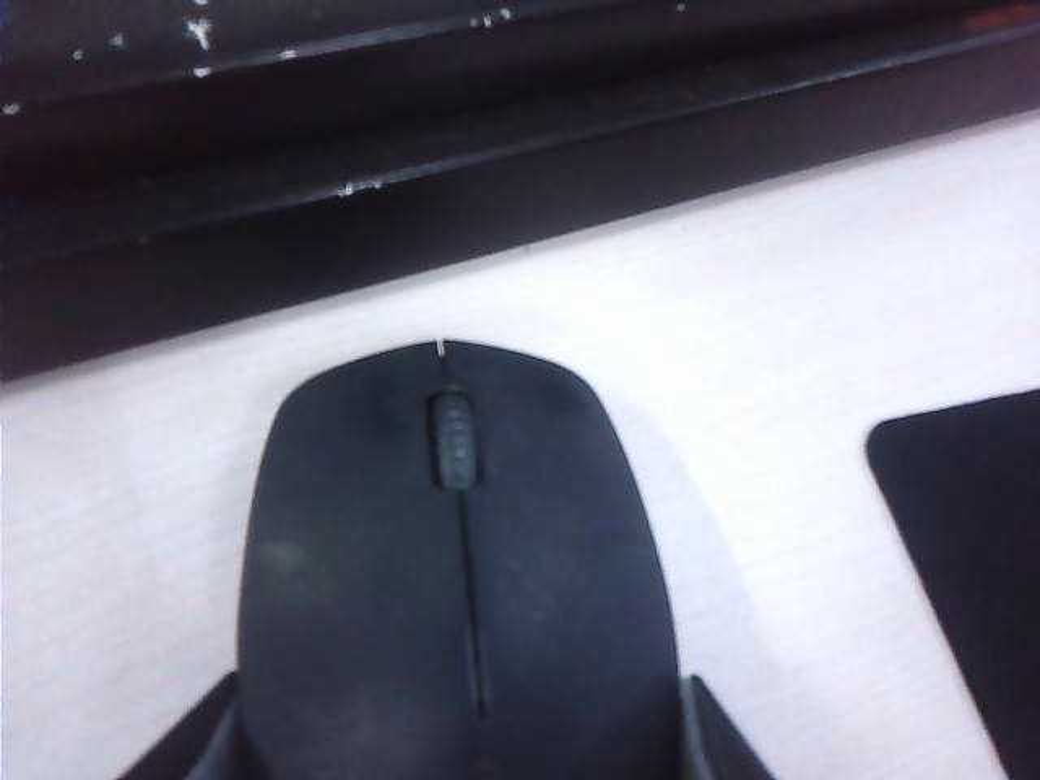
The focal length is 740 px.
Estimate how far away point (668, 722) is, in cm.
9.3
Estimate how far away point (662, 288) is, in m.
0.16
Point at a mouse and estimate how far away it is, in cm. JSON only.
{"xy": [457, 613], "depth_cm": 9.2}
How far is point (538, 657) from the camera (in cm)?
9.1
